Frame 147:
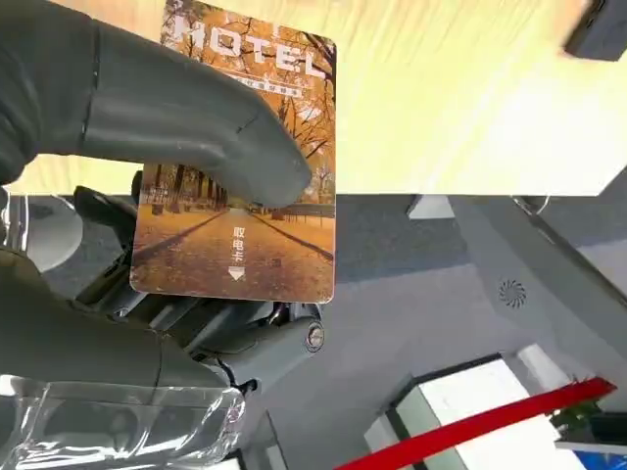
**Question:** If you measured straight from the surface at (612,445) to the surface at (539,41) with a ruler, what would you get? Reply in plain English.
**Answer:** ~105.5 centimetres

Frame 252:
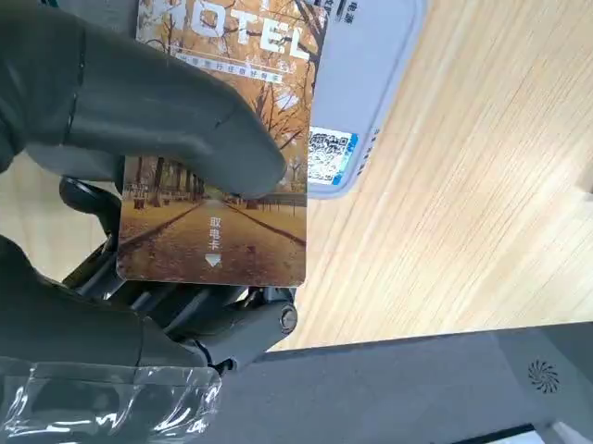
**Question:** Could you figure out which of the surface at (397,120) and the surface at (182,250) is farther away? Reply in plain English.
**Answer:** The surface at (397,120) is the more distant one.

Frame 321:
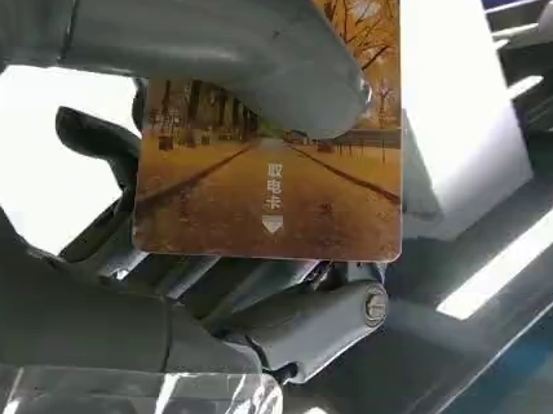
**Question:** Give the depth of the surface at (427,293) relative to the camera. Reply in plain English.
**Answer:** 314.9 centimetres from the camera.

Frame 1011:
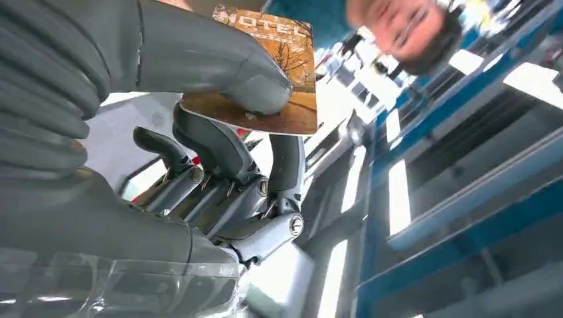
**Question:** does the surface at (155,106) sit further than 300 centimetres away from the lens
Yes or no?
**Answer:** no

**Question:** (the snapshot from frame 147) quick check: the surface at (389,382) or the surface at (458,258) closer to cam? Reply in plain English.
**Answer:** The surface at (458,258) is closer.

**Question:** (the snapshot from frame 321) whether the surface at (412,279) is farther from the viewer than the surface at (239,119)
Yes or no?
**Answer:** yes

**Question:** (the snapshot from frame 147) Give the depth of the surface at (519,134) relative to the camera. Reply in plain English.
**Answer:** That's 36.9 centimetres.

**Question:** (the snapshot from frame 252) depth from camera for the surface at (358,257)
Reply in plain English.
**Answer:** 20.7 centimetres from the camera.

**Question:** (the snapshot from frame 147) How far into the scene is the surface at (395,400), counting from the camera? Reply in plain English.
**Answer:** The depth is 336.3 centimetres.

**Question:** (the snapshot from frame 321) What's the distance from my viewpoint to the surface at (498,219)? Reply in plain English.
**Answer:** 349.3 centimetres, roughly.

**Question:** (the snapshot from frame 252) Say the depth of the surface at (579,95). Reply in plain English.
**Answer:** 19.6 centimetres or so.

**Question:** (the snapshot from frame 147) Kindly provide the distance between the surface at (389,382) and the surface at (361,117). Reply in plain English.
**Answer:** Roughly 302.6 centimetres.

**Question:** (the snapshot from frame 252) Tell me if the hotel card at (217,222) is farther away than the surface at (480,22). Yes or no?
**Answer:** no

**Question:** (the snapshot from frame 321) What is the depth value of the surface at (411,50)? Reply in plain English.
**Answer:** Close to 319.9 centimetres.

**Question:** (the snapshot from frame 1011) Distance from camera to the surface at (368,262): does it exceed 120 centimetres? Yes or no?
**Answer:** yes

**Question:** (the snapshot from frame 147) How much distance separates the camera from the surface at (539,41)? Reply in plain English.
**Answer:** 29.9 centimetres, roughly.

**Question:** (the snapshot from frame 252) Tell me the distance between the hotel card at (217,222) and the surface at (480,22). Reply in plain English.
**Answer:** Straight line: 12.4 centimetres.

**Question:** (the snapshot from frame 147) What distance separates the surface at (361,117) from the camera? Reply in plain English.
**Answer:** Around 27.5 centimetres.

